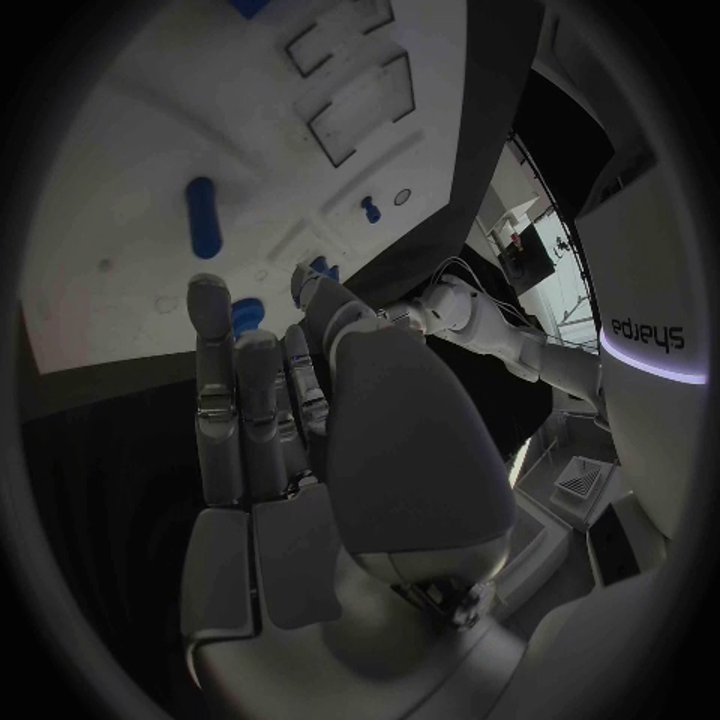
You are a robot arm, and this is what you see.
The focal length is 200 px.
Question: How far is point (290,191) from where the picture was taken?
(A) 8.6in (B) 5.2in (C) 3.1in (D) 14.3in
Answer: (B) 5.2in

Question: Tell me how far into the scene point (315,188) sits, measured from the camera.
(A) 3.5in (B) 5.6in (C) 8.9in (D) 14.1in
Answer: (B) 5.6in

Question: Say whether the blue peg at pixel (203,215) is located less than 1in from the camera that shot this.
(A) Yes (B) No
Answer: (B) No

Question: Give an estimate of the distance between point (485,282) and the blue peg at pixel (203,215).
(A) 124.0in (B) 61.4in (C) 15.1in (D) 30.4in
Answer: (B) 61.4in

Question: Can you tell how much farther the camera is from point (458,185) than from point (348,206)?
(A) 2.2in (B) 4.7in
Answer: (A) 2.2in

